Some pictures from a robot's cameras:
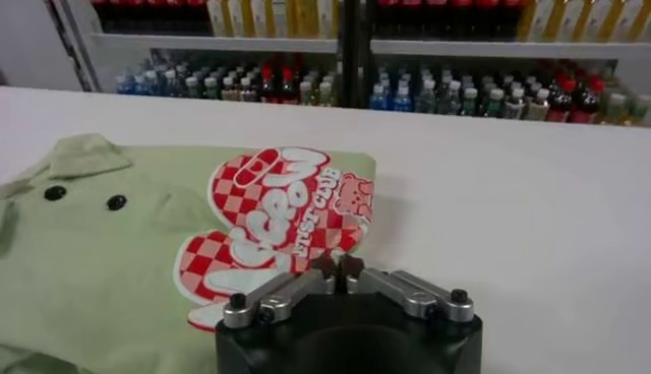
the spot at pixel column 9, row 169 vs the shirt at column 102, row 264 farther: The spot at pixel column 9, row 169.
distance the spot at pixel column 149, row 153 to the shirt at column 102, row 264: 136 mm.
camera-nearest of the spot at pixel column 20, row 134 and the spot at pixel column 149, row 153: The spot at pixel column 149, row 153.
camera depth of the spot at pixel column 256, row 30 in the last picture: 1099 mm.
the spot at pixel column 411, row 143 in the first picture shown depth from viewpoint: 370 mm.
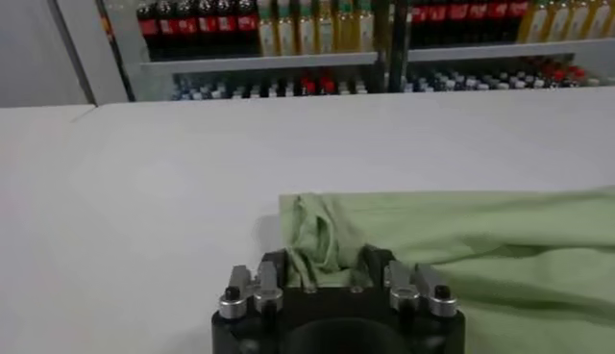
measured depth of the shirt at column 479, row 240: 246 mm.
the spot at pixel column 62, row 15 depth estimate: 1638 mm.
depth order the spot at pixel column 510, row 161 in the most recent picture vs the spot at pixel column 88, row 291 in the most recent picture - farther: The spot at pixel column 510, row 161 in the most recent picture.
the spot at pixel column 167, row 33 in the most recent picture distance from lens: 1143 mm.
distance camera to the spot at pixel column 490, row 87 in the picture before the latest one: 1108 mm.
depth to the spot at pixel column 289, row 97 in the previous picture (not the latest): 1197 mm.
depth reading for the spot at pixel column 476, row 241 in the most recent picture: 246 mm.
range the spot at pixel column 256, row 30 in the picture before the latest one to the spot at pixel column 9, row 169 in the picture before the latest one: 915 mm.
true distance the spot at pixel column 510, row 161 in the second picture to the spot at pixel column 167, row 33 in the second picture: 1196 mm.
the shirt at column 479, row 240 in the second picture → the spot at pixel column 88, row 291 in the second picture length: 295 mm.
